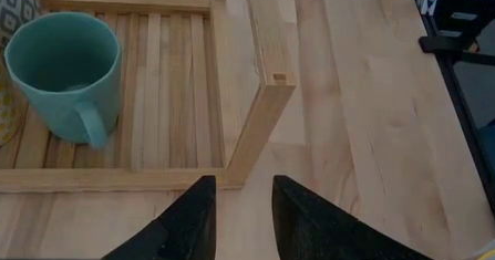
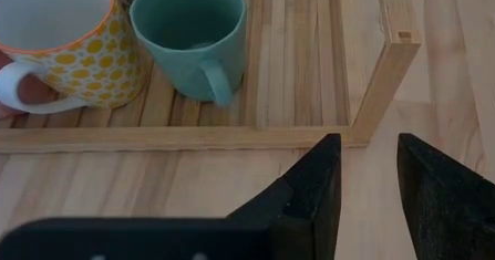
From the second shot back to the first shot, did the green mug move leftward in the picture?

yes

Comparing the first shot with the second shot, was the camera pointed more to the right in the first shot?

yes

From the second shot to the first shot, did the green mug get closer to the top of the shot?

no

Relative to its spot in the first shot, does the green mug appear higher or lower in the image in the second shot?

higher

